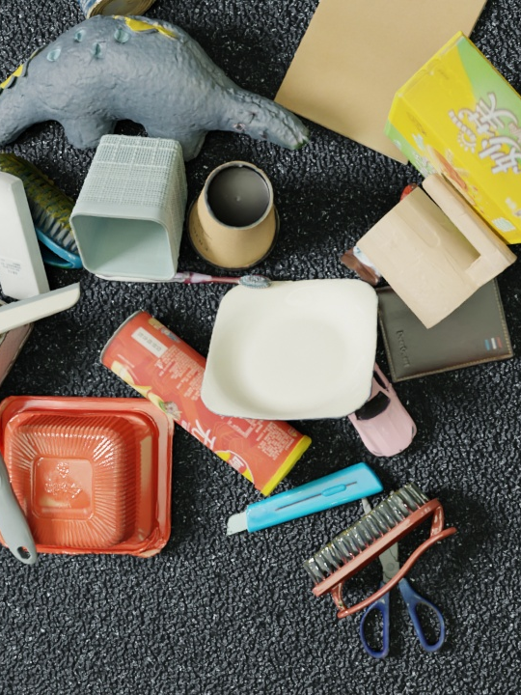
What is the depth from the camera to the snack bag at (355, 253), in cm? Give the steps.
Edge pixels: (417, 185), (344, 264)
Real span across the view ≈ 10.6 cm
Apparent span = √((417 - 344)² + (264 - 185)²) = 108 px
Focal length ≈ 890 px
Depth = focal length · real span / apparent span = 890 · 10.6 / 108 = 87.4 cm
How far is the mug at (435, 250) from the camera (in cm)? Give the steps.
Edge pixels: (392, 208), (471, 295)
Real span across the view ≈ 10.6 cm
Apparent span = √((471 - 392)² + (295 - 208)²) = 118 px
Depth = focal length · real span / apparent span = 890 · 10.6 / 118 = 79.9 cm
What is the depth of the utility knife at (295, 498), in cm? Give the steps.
Edge pixels: (227, 526), (376, 476)
Real span across the view ≈ 15.9 cm
Apparent span = √((376 - 227)² + (526 - 476)²) = 157 px
Depth = focal length · real span / apparent span = 890 · 15.9 / 157 = 90.1 cm
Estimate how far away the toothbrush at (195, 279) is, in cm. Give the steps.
Edge pixels: (97, 275), (269, 284)
Real span across the view ≈ 17.4 cm
Apparent span = √((269 - 97)² + (284 - 275)²) = 172 px
Depth = focal length · real span / apparent span = 890 · 17.4 / 172 = 90.0 cm
